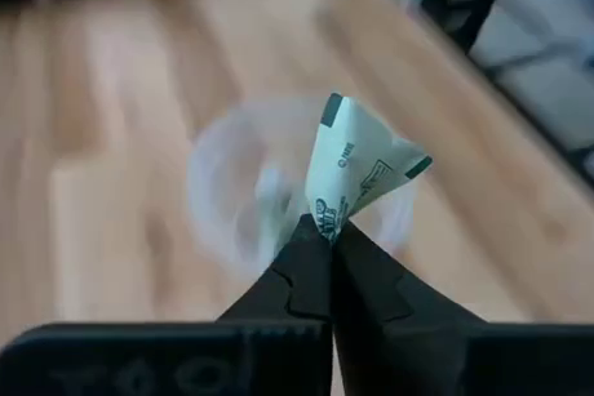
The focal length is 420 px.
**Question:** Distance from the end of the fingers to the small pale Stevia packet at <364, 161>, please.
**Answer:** roughly 2.5 centimeters

